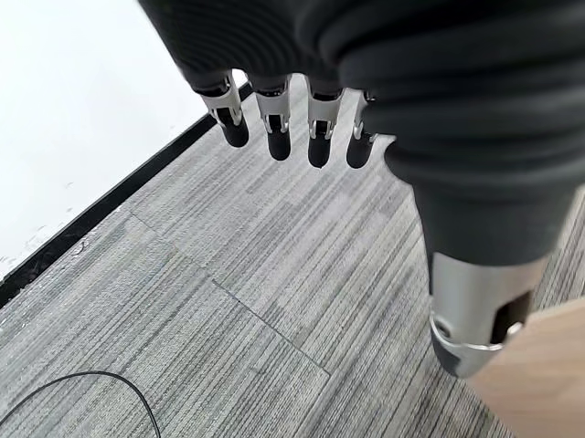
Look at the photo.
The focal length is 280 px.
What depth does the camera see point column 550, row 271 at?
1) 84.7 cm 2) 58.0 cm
2
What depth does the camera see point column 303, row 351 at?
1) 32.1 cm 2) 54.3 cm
2
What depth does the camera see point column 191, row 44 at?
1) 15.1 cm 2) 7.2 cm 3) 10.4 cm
2
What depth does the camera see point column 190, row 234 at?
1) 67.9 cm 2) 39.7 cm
1
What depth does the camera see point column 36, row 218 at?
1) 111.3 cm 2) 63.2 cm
2
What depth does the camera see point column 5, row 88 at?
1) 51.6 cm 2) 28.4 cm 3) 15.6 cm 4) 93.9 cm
1
